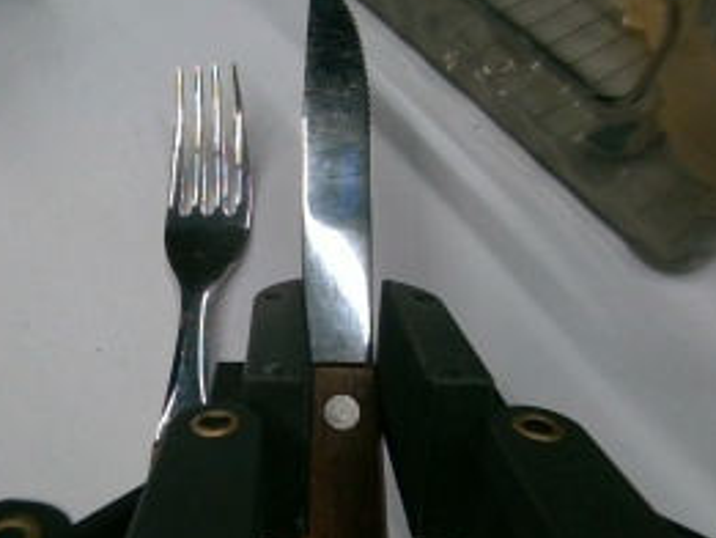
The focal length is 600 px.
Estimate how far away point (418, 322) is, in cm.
8.4
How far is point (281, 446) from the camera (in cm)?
7.4
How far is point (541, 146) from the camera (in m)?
0.163
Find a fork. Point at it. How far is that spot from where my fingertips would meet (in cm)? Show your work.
Where the fingertips would meet: at (329, 320), depth ≈ 11.2 cm
Fork: at (212, 190), depth ≈ 17.3 cm
Ahead = object depth − fingertip depth = 17.3 − 11.2 = 6.1 cm
Right of the fingertips ≈ -2.9 cm
Down from the fingertips ≈ -3.4 cm
Total distance = √(ahead² + right² + down²) = √(6.1² + (-2.9)² + (-3.4)²) = 7.6 cm
